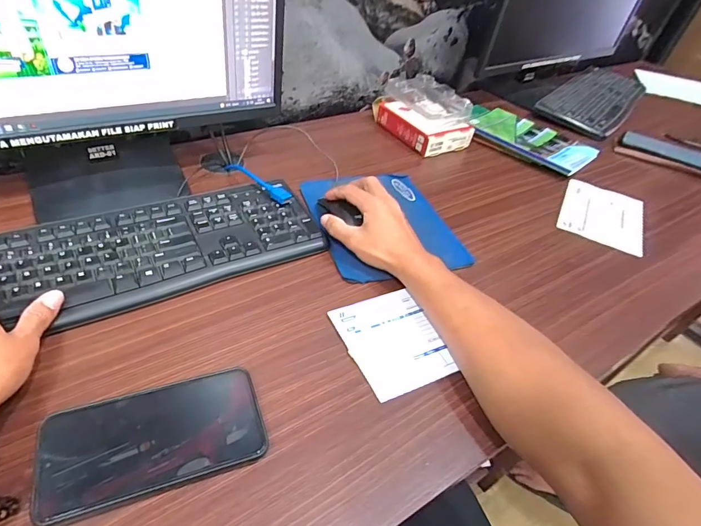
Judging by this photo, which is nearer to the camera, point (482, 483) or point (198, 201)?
point (198, 201)

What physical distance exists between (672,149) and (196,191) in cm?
86.6

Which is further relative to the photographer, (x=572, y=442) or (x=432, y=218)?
(x=432, y=218)

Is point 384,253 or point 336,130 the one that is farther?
point 336,130

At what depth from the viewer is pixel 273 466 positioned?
0.307 metres

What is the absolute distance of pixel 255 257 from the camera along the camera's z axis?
451 millimetres

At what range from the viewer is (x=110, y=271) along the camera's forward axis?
393mm

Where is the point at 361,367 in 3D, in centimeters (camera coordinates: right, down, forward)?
(0.8, 9.9, 38.7)

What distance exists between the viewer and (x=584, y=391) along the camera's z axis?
318 millimetres

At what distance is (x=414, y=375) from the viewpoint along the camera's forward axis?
1.288 ft

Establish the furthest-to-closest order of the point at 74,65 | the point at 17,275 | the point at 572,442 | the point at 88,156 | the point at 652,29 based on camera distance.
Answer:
1. the point at 652,29
2. the point at 88,156
3. the point at 74,65
4. the point at 17,275
5. the point at 572,442

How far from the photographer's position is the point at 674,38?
1.374 meters

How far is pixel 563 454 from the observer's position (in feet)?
1.024

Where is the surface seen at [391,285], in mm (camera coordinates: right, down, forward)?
(44, 25, 471)

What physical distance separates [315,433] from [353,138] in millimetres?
603

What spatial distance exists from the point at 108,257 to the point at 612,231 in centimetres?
67.5

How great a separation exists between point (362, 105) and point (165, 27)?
0.477 metres

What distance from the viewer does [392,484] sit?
320mm

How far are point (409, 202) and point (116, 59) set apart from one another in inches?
16.48

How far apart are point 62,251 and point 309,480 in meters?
0.341

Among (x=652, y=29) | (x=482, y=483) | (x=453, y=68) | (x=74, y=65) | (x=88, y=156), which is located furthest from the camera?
(x=652, y=29)

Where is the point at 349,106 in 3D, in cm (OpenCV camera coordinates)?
(-0.6, -32.3, 84.4)

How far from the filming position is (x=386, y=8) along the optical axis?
0.748 meters
